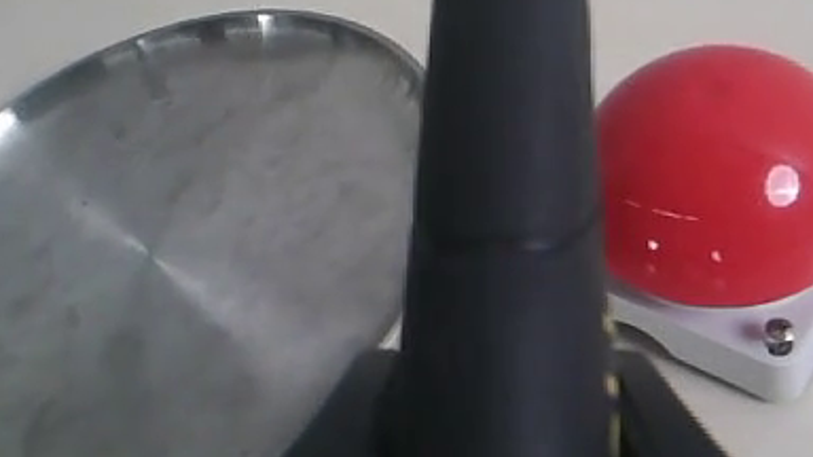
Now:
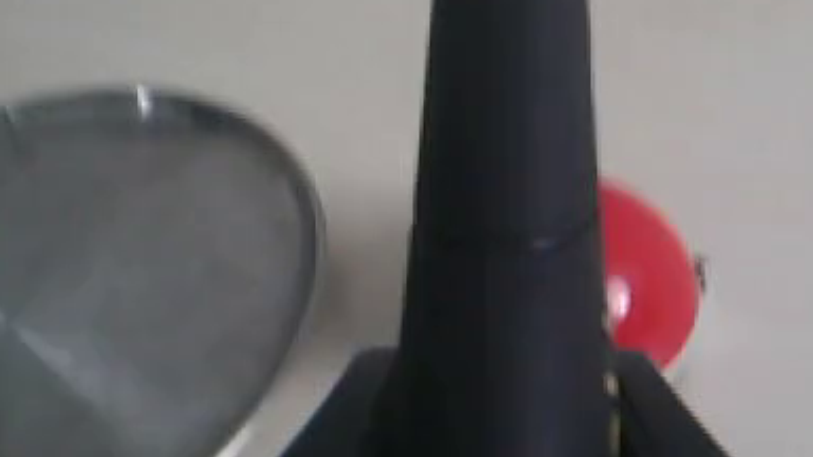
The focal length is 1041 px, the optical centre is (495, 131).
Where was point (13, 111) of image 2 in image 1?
[145, 42]
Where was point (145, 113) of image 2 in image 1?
[267, 36]
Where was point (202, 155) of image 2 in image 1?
[329, 75]
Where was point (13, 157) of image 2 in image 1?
[147, 91]
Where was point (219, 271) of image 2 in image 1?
[351, 191]
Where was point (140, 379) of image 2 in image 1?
[277, 303]
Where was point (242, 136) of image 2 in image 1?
[367, 51]
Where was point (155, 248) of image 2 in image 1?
[287, 171]
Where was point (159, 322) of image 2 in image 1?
[294, 245]
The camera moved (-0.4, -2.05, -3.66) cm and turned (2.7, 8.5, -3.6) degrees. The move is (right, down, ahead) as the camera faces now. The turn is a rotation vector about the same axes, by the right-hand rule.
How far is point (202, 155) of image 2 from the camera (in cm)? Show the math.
Match in image 1: (329, 75)
Lens distortion: small
Without the rotation = (329, 75) rotated by (-2.7, -8.5, 3.6) degrees = (169, 107)
Shift in y = 107 − 155 = -48 px
Pixels from centre = 107 − 131 = -24 px
Depth = (focal length × move down − pixels from centre × move ahead) ÷ shift = (1041 × (-2.05) − (-24) × (-3.66)) ÷ (-48) = (-2134.05 − 87.84) ÷ (-48) = -2221.89 ÷ (-48) = 46.3 cm
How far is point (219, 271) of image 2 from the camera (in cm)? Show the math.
Match in image 1: (351, 191)
Lens distortion: small
Without the rotation = (351, 191) rotated by (-2.7, -8.5, 3.6) degrees = (183, 229)
Shift in y = 229 − 271 = -42 px
Pixels from centre = 229 − 131 = 98 px
Depth = (focal length × move down − pixels from centre × move ahead) ÷ shift = (1041 × (-2.05) − 98 × (-3.66)) ÷ (-42) = (-2134.05 − (-358.68)) ÷ (-42) = -1775.37 ÷ (-42) = 42.3 cm
